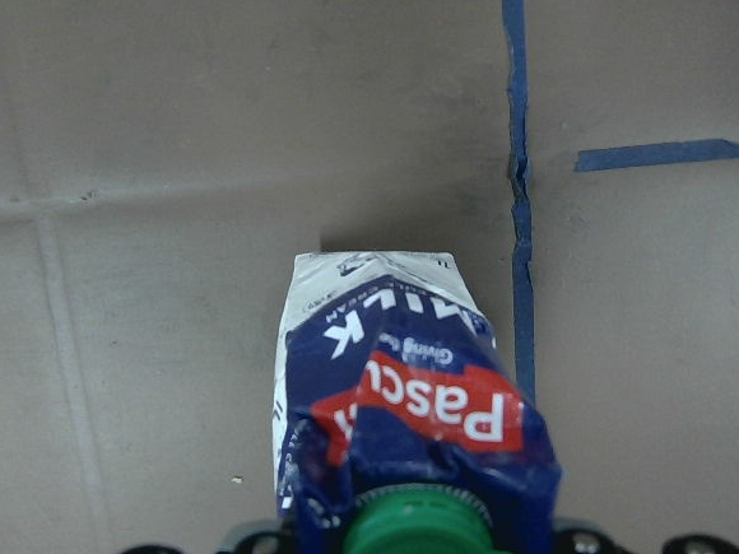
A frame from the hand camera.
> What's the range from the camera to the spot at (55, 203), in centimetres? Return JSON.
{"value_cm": 29.2}
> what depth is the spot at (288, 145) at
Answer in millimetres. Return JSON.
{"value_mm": 290}
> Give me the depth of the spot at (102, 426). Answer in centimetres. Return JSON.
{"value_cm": 31.5}
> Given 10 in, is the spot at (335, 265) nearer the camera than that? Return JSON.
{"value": true}
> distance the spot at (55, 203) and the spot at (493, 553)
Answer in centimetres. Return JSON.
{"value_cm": 27.0}
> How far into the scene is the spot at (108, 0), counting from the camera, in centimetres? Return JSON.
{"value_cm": 27.5}
